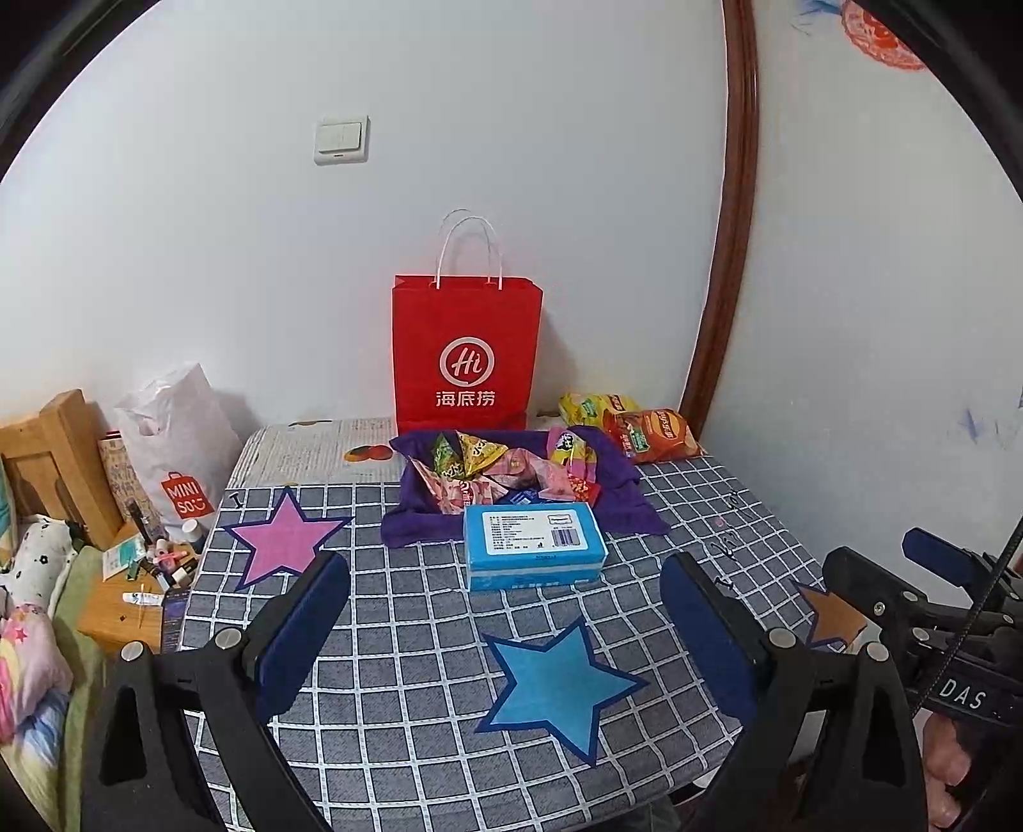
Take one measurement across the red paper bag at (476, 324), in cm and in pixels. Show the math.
True size: about 22.4 cm
Endpoints: (392, 324), (539, 324)
Size in pixels = 539 - 392 = 147 px
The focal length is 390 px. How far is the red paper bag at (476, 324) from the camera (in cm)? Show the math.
Depth = focal length * true size / size in pixels = 390 * 22.4 / 147 = 59.4 cm
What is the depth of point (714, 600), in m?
0.081
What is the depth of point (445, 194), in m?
0.553
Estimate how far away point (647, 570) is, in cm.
47.1
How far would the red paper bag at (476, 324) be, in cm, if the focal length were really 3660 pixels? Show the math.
Depth = focal length * true size / size in pixels = 3660 * 22.4 / 147 = 557.7 cm
